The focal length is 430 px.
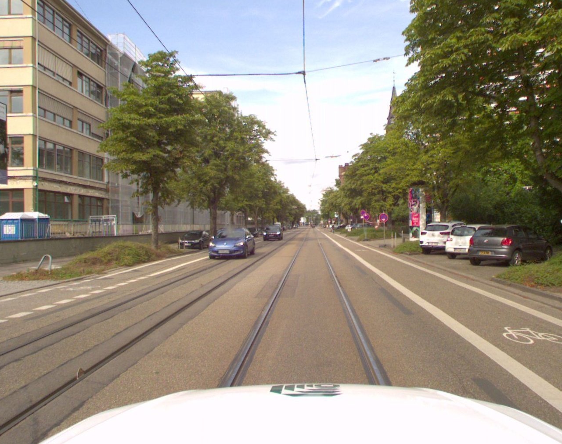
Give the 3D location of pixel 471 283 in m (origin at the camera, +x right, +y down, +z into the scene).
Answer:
(5.05, 1.59, 11.00)

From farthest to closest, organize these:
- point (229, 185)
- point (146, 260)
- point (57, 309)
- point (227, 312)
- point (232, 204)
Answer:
point (232, 204) > point (229, 185) > point (146, 260) > point (57, 309) > point (227, 312)

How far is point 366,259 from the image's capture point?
61.5 feet

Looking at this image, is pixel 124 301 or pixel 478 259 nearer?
pixel 124 301

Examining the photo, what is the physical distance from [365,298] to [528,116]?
8783 mm

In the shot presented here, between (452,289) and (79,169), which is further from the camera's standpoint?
(79,169)

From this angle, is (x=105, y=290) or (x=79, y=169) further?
(x=79, y=169)

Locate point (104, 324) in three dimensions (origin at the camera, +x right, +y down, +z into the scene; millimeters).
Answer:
(-2777, 1611, 6878)

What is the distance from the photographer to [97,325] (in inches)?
268

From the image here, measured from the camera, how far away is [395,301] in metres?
8.33

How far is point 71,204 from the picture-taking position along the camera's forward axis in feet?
131

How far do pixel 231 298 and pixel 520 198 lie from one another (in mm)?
23746

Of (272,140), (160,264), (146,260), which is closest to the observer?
(160,264)

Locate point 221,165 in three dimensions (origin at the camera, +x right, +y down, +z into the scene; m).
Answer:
(-4.79, -4.53, 35.04)

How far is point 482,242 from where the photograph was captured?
14.6m

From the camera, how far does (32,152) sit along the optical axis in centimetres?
3431

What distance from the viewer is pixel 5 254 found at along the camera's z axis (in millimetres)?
18300

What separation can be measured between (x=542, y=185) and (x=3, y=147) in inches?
944

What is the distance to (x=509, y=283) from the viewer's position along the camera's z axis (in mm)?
10046

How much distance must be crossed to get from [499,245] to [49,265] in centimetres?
1742

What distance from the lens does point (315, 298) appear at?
8.65 metres

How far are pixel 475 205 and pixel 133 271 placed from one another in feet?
82.1

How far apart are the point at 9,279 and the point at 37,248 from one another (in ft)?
22.8
